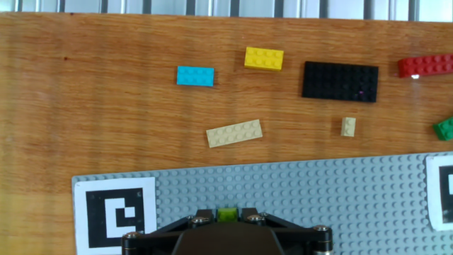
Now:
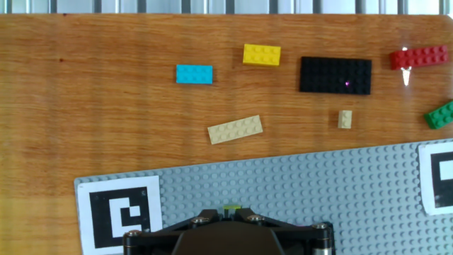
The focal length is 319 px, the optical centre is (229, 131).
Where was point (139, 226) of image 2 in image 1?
[134, 227]
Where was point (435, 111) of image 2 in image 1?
[445, 122]
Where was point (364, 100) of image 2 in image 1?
[369, 108]
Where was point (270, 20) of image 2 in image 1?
[275, 24]
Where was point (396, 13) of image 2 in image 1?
[406, 19]
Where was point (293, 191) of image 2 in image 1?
[292, 199]
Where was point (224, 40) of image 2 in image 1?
[226, 43]
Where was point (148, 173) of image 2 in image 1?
[145, 174]
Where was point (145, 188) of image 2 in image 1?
[141, 189]
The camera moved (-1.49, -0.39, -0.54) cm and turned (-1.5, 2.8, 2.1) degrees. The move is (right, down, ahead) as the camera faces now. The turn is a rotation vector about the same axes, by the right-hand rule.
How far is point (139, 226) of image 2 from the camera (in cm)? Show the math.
Match in image 1: (134, 227)
Lens distortion: small
Corrected for the turn = (134, 227) rotated by (1.5, -2.8, -2.1) degrees = (121, 223)
Shift in x = 121 − 139 = -18 px
Pixels from centre = 121 − 229 = -108 px
Depth = (focal length × move right − pixels from centre × move ahead) / shift = (319 × (-1.49) − (-108) × (-0.54)) / (-18) = (-475.31 − 58.32) / (-18) = -533.63 / (-18) = 29.6 cm
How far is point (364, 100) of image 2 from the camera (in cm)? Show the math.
Match in image 1: (369, 108)
Lens distortion: small
Corrected for the turn = (369, 108) rotated by (1.5, -2.8, -2.1) degrees = (350, 95)
Shift in x = 350 − 364 = -14 px
Pixels from centre = 350 − 229 = 121 px
Depth = (focal length × move right − pixels from centre × move ahead) / shift = (319 × (-1.49) − 121 × (-0.54)) / (-14) = (-475.31 − (-65.34)) / (-14) = -409.97 / (-14) = 29.3 cm
